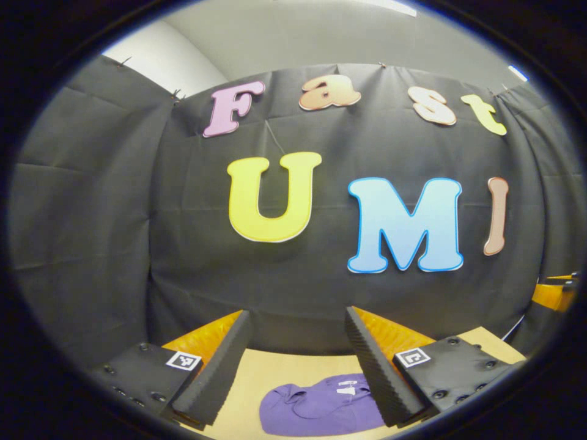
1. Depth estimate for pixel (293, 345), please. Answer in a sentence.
The camera is separated from pixel (293, 345) by 57.3 cm.
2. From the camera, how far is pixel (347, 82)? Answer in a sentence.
The estimated depth of pixel (347, 82) from the camera is 71.2 cm.
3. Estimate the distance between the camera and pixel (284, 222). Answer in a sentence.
The camera sees pixel (284, 222) at a depth of 65.4 cm.
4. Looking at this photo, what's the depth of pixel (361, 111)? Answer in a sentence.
The image puts pixel (361, 111) at a depth of 66.1 cm.
